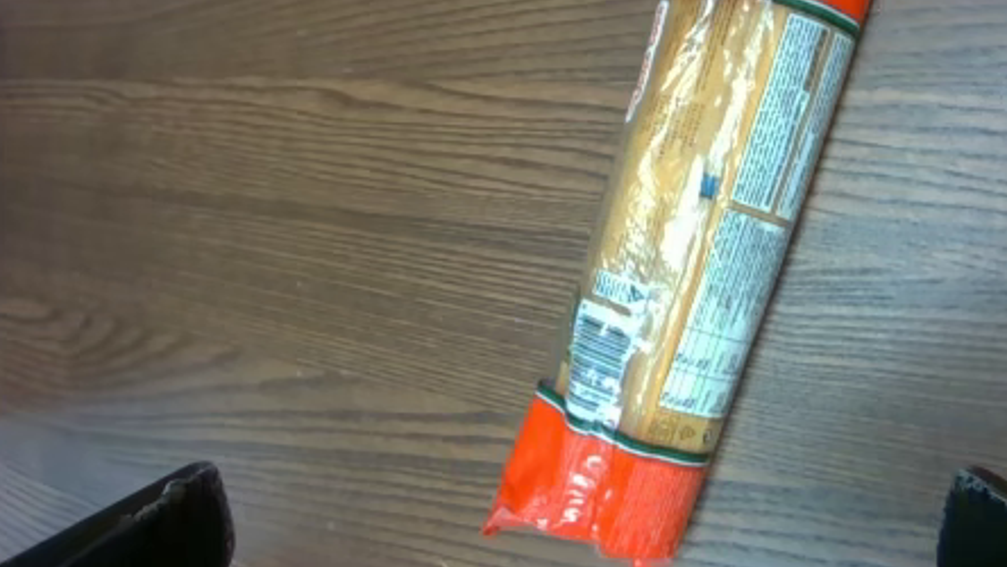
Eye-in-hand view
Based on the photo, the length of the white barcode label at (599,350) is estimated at 0.04 metres.
